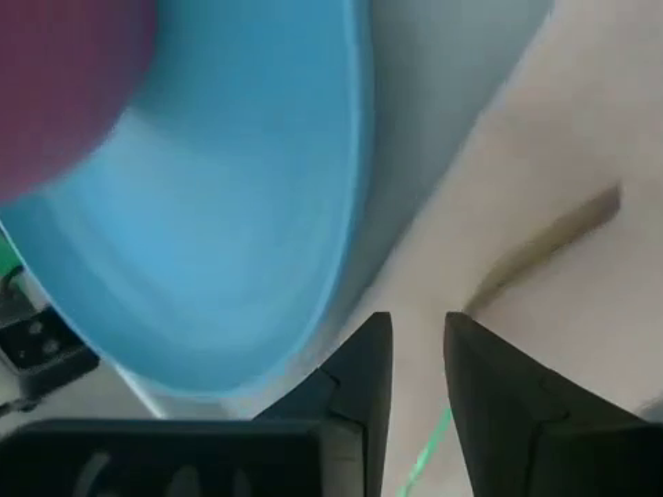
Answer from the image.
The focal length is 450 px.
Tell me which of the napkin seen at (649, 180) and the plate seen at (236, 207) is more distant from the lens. The plate
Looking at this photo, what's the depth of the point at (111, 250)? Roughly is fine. 10 inches
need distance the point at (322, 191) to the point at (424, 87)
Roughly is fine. 2 inches
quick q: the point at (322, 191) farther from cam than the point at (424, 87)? Yes
